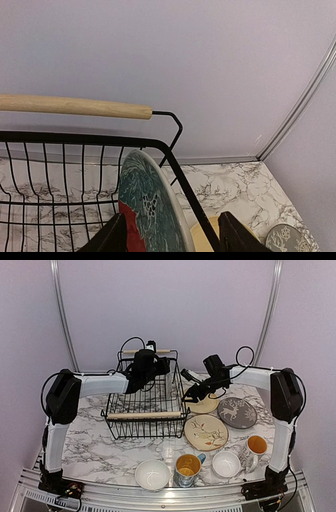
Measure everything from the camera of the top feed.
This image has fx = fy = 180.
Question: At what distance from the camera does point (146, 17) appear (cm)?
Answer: Looks like 24 cm.

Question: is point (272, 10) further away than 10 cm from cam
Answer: yes

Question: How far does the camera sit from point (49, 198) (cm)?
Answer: Point (49, 198) sits about 25 cm away.

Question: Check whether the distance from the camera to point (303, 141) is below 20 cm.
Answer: no

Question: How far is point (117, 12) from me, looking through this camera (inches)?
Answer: Its depth is about 9 in.

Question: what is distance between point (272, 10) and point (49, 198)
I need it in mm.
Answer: ~584 mm

